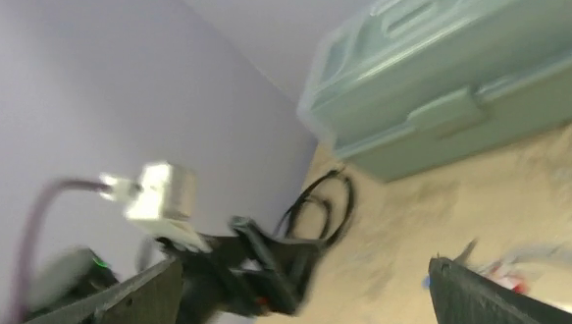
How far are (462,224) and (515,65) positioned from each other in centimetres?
21.6

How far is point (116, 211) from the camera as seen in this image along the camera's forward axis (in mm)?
730

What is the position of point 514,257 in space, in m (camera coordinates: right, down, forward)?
(0.272, 0.114, 0.484)

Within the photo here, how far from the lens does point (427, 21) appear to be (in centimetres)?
52.6

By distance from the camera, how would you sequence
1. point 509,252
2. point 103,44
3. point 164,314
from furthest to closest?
point 103,44, point 509,252, point 164,314

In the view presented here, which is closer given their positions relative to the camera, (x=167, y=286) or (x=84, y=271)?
(x=167, y=286)

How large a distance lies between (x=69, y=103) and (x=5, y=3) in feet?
0.583

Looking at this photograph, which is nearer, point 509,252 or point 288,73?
point 509,252

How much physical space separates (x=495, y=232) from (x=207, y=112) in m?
0.587

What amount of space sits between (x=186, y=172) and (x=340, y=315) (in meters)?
0.411

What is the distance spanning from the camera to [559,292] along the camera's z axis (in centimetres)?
42.5

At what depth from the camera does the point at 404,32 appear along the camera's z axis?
552mm

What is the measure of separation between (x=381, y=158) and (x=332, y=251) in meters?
0.193

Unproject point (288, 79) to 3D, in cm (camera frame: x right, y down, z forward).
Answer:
(0.8, -18.5, 97.3)

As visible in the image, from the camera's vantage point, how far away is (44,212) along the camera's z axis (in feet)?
2.191

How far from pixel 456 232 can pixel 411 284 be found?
0.095 metres

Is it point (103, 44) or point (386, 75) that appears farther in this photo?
point (103, 44)

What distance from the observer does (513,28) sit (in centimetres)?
45.8

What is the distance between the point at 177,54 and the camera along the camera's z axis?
0.870m

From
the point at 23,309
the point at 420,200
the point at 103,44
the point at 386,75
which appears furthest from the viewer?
the point at 103,44

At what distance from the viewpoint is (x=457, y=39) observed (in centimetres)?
48.5

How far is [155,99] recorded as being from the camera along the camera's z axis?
818 mm

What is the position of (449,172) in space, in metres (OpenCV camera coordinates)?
(0.252, 0.016, 0.640)
